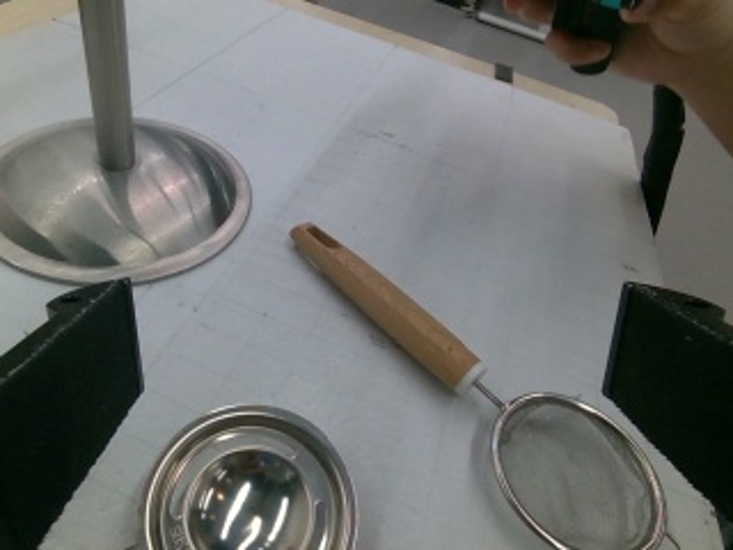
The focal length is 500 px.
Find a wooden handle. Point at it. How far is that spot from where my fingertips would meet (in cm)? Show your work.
Where the fingertips would meet: pixel (368, 302), depth ≈ 11.2 cm
Wooden handle: pixel (388, 305), depth ≈ 23.8 cm
Ahead = object depth − fingertip depth = 23.8 − 11.2 = 12.6 cm
Right of the fingertips ≈ 2.1 cm
Down from the fingertips ≈ 0.9 cm
Total distance = √(ahead² + right² + down²) = √(12.6² + 2.1² + 0.9²) = 12.8 cm
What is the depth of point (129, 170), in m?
0.272
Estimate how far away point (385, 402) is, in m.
0.220
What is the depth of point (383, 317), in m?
0.238
